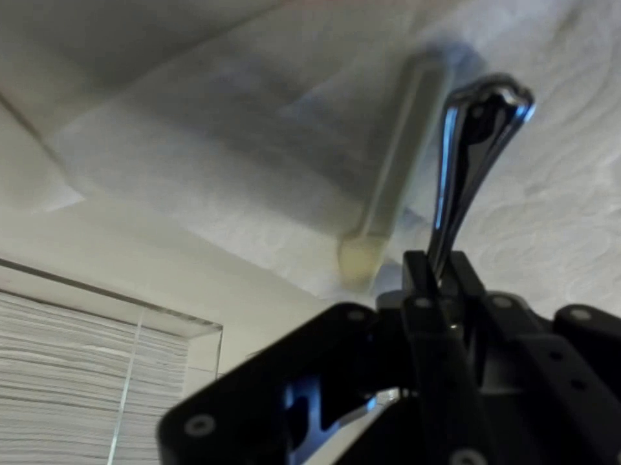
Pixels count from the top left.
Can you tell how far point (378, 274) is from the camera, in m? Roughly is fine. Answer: about 0.21 m
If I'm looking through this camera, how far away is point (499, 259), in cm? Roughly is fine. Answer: about 20 cm
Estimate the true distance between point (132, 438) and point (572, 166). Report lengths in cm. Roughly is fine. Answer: about 25 cm
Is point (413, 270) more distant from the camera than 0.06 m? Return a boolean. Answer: true
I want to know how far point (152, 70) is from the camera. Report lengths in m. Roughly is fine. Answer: about 0.11 m
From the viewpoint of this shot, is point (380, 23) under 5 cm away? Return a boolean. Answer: false
